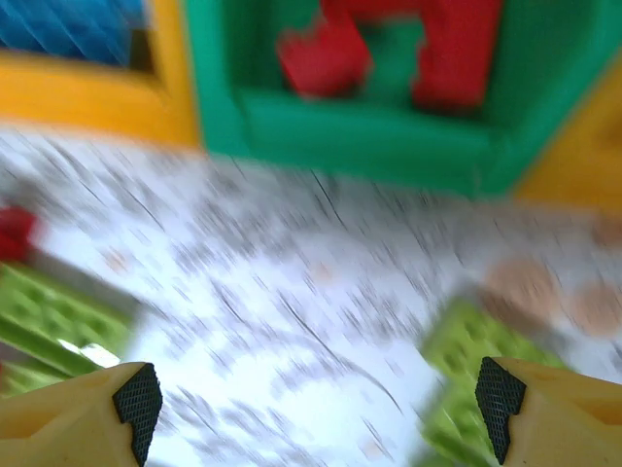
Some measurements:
1. If a perception system reported the blue studded plastic brick at <83, 29>'s side relative to the gripper in the camera view without error, which side would it report, left or right?
left
2. The blue studded plastic brick at <83, 29> lands on which side, right or left, if the image is flipped top-to-bottom?
left
